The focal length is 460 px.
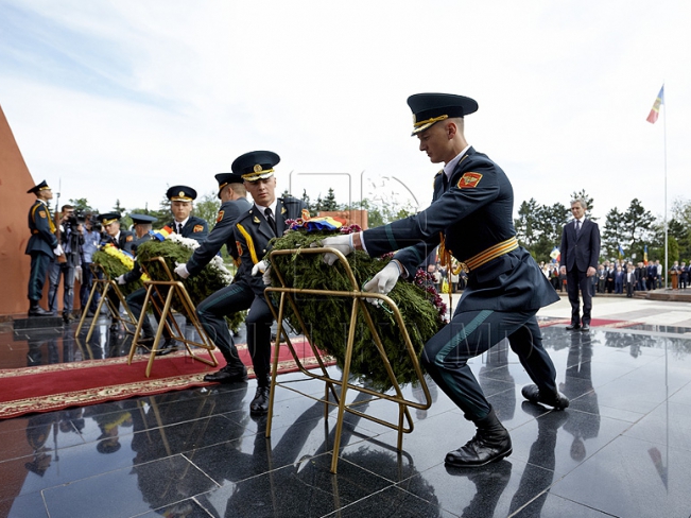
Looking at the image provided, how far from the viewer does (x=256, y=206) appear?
3.46m

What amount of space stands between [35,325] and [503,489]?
26.0ft

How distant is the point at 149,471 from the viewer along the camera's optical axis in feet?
7.02

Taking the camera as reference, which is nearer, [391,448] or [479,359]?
[391,448]

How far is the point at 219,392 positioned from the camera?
11.7ft

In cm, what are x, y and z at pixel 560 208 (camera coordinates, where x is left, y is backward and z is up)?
(-2909, -6268, 681)

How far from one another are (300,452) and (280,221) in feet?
5.57

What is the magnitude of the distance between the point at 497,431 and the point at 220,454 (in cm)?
138

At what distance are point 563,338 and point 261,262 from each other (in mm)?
5233

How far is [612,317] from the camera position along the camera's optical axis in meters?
9.35

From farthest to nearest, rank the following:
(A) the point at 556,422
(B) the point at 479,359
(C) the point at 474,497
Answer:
(B) the point at 479,359, (A) the point at 556,422, (C) the point at 474,497

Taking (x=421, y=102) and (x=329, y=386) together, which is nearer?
(x=421, y=102)

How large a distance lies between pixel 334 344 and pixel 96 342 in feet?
16.2

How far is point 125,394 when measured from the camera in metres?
3.43

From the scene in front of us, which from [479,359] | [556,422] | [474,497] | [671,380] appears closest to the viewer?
[474,497]

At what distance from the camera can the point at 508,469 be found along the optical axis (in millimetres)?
2155

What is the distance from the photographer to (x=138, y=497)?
6.23 ft

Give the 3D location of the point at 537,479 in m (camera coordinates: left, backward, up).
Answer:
(-0.85, -2.05, -0.97)

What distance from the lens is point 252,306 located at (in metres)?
3.30

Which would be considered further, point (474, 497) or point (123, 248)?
point (123, 248)

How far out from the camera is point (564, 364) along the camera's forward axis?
14.9 feet

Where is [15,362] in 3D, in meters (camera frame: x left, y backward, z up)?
(3.37, -4.68, -1.06)

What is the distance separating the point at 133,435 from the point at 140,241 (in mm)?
4060
